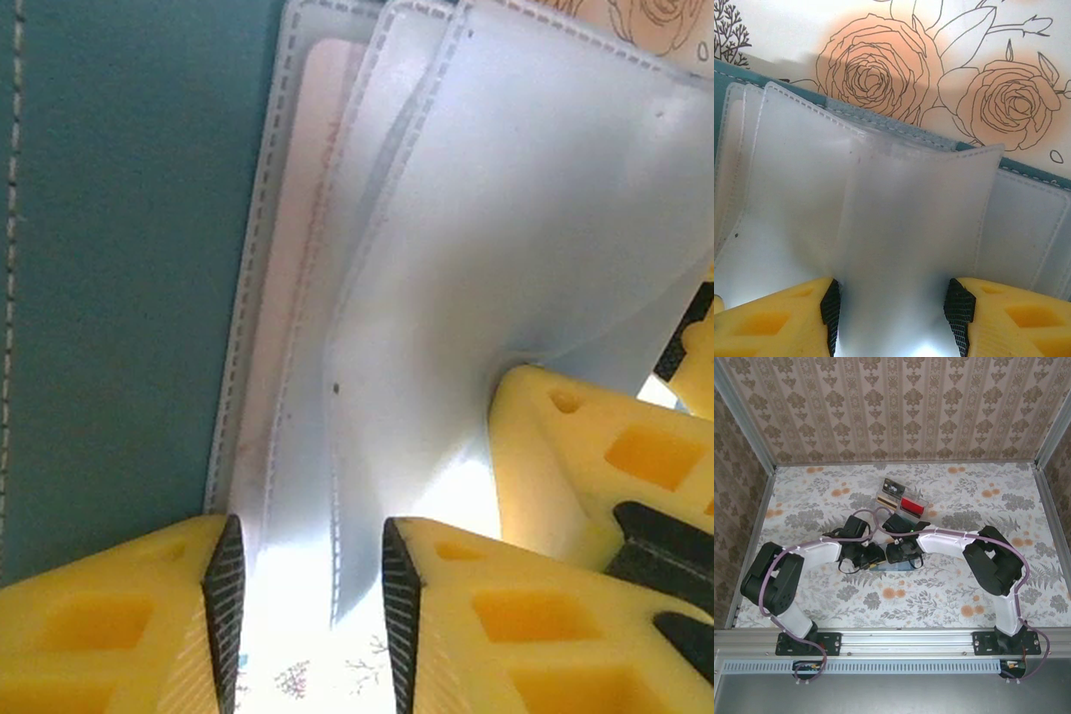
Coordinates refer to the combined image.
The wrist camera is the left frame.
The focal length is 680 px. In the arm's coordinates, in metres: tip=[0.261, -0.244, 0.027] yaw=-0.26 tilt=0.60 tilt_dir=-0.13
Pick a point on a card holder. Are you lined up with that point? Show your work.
Card holder: at (123, 196)
Where the gripper would land, going straight down: (291, 524)
Error right in the image ≈ -0.019 m
Error up in the image ≈ 0.051 m
Image right, in the arm's axes = (cos(yaw), sin(yaw)) = (cos(-0.26), sin(-0.26)) = (0.966, -0.257)
Image up, in the arm's axes = (-sin(yaw), cos(yaw)) = (0.257, 0.966)
Move = error right × image right + error up × image up = -0.019 × (0.966, -0.257) + 0.051 × (0.257, 0.966) = (-0.005, 0.054) m
Target = tip + move = (0.261, -0.244) + (-0.005, 0.054) = (0.256, -0.190) m
Distance to move = √((-0.005)² + 0.054²) = 0.054 m
Lined up (within 0.02 m)? 0.054 ≥ 0.02, so no
